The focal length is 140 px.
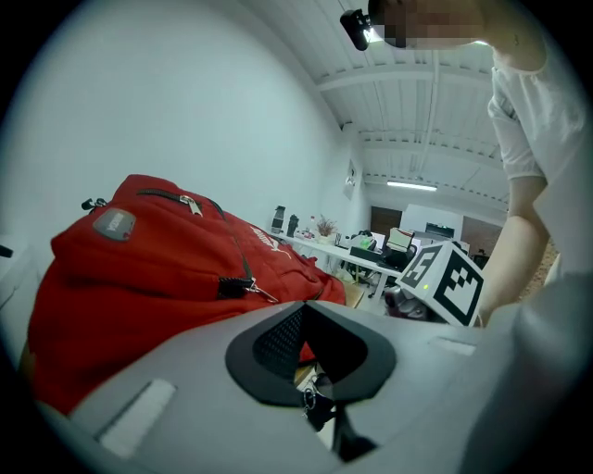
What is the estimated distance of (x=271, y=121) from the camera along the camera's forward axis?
38.81 inches

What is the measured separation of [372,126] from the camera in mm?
1829

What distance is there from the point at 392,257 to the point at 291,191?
1.094m

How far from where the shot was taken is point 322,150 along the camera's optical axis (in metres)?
1.684

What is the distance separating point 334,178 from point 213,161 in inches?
64.76

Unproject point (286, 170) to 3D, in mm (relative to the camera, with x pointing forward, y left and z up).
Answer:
(1285, 118, 639)

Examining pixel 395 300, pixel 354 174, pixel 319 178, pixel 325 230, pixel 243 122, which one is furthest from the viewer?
pixel 354 174

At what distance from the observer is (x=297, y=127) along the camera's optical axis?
4.035 feet

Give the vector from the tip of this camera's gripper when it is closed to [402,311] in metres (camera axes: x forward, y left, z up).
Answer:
(0.023, -0.116, -0.037)

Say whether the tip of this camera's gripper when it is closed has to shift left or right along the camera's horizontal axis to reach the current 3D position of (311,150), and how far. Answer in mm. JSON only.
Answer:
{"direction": "right", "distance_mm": 144}

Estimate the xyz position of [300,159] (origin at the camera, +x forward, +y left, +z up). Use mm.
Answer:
(1399, -19, 829)

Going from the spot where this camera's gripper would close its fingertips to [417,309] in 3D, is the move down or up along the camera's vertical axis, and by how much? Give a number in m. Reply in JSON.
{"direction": "down", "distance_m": 0.032}

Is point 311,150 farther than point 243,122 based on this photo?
Yes

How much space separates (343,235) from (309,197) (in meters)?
1.041

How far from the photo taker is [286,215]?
1.440m

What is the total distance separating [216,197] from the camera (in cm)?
83.8

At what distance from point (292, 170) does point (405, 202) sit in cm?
411.4

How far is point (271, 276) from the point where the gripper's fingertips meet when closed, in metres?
0.066

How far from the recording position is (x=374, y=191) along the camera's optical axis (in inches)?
153.77

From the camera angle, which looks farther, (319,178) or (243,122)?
(319,178)

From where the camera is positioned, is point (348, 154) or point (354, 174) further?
point (354, 174)

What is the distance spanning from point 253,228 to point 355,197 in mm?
2665

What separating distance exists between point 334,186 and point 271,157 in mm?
1117

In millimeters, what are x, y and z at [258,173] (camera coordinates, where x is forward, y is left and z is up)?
(1047, 329, 506)

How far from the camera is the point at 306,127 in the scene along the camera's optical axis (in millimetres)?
1327

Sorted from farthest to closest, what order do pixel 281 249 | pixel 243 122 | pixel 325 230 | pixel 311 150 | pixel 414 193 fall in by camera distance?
1. pixel 414 193
2. pixel 311 150
3. pixel 325 230
4. pixel 243 122
5. pixel 281 249

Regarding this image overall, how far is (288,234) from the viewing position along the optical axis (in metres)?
1.185
